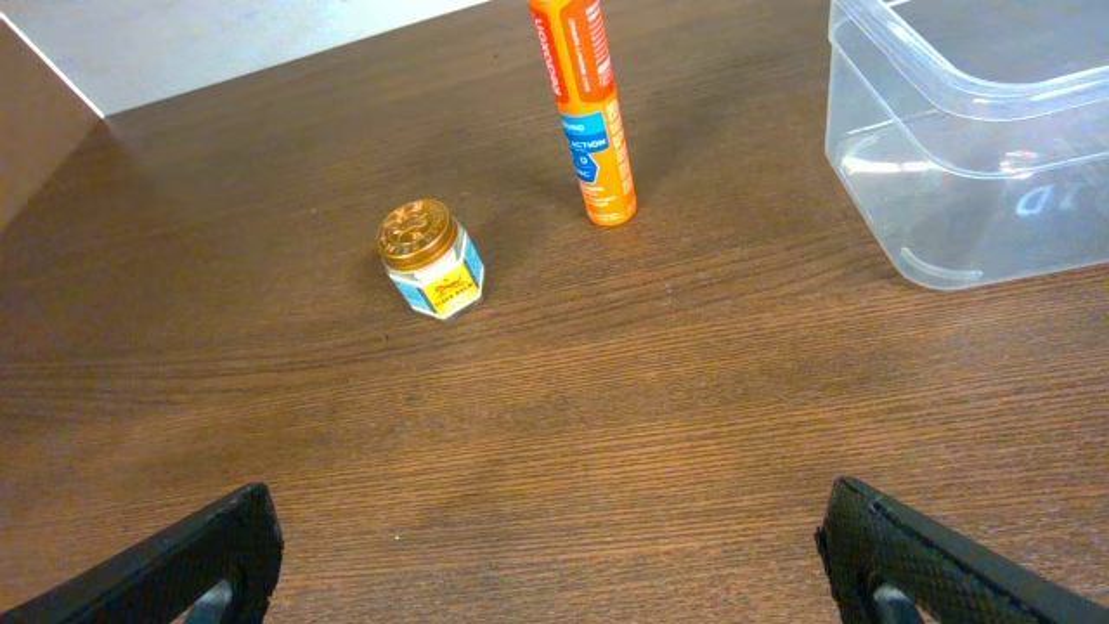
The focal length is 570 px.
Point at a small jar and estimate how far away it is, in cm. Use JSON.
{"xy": [425, 245], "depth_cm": 26.1}
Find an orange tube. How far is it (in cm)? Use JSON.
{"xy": [598, 155], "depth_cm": 27.2}
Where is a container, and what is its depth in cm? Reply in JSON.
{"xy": [967, 137], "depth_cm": 17.5}
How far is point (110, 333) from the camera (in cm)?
36.6
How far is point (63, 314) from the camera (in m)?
0.395
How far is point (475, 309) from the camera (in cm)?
29.4
